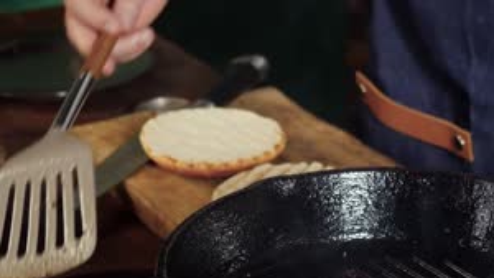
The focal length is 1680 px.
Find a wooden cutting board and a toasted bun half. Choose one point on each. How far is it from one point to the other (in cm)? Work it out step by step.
Wooden cutting board: pixel (195, 193), depth: about 129.1 cm
Toasted bun half: pixel (211, 140), depth: about 133.8 cm
Offset in the image plane: about 4.3 cm
Depth offset = 133.8 - 129.1 = 4.7 cm
Straight-line distance = sqrt(offset in the image plane^2 + depth offset^2) = sqrt(4.3^2 + 4.7^2) = 6.4 cm
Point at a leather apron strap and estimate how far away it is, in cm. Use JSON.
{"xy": [415, 122], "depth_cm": 142.2}
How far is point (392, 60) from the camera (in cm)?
144.3
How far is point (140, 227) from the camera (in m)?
1.284
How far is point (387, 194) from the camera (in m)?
1.064
